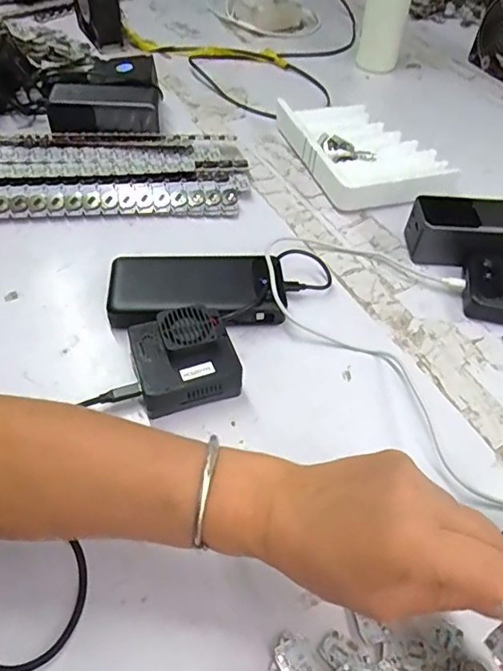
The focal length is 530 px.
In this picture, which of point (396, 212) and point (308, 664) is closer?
point (308, 664)

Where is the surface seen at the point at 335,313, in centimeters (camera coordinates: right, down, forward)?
(7.8, -2.0, 49.1)

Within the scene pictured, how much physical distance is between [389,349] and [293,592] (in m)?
0.23

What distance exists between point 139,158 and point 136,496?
0.45 m

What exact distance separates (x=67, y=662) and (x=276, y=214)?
45.1cm

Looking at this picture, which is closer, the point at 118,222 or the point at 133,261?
the point at 133,261

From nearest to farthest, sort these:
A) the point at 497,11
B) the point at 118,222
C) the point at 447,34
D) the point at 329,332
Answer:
1. the point at 329,332
2. the point at 118,222
3. the point at 497,11
4. the point at 447,34

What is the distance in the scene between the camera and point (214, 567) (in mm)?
338

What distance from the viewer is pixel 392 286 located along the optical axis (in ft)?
1.72

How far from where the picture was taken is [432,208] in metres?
0.54

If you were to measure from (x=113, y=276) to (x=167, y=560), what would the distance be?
0.827 ft

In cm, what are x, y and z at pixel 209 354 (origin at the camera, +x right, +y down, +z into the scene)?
(-3.2, 1.4, 40.6)

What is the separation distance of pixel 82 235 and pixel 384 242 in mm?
320

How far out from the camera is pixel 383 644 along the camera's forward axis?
31.4 cm

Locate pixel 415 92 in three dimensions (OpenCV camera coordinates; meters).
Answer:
(0.256, -0.379, 0.823)

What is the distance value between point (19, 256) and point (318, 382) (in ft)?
1.04

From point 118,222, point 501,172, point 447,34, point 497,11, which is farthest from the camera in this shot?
point 447,34

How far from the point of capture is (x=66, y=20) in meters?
0.98

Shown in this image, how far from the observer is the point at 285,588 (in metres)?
0.33

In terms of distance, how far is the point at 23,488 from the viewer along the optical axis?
262 mm

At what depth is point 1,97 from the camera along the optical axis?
2.233 ft

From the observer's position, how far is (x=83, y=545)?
333 mm

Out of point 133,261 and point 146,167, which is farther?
point 146,167
